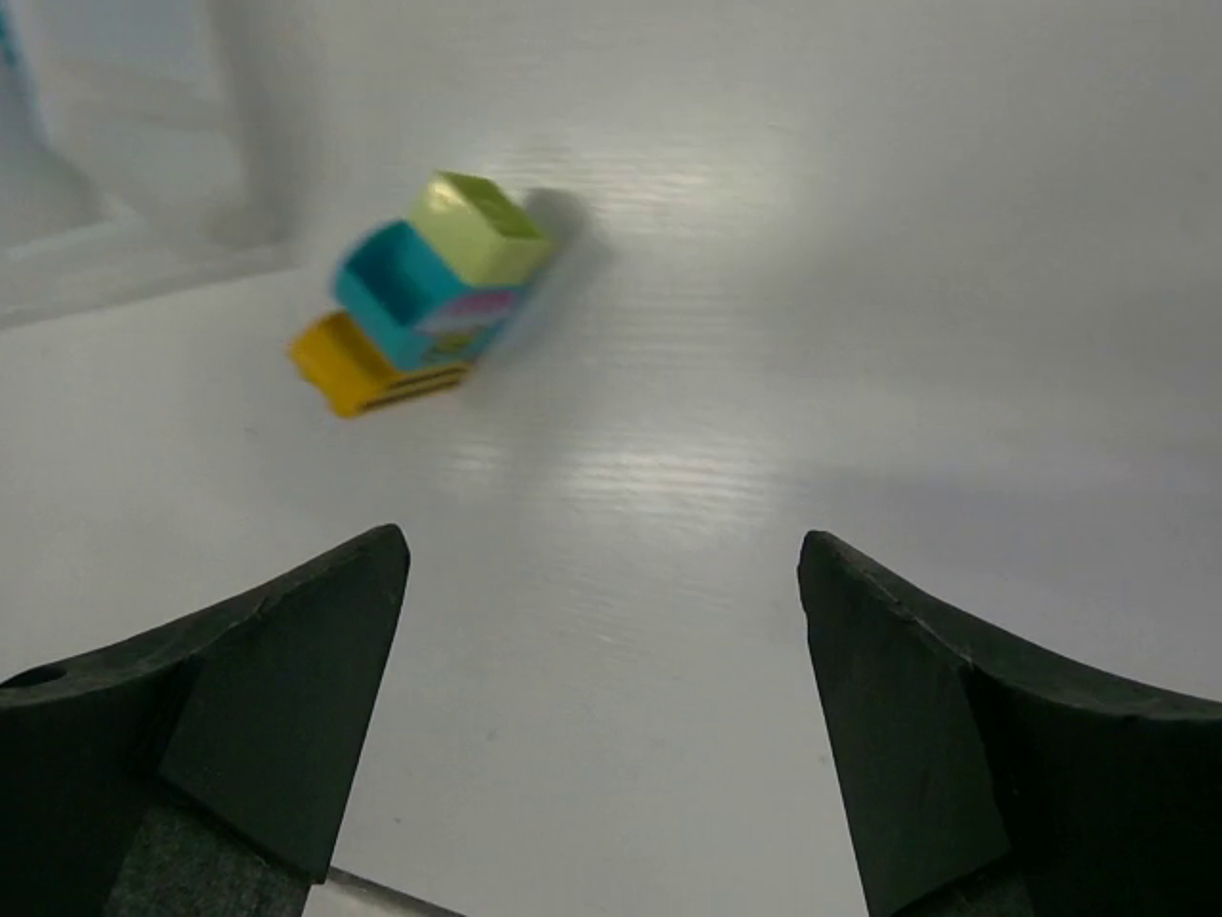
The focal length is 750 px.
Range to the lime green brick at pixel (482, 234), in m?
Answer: It's roughly 0.227 m from the lens.
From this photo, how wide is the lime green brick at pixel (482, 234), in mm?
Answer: Close to 43 mm.
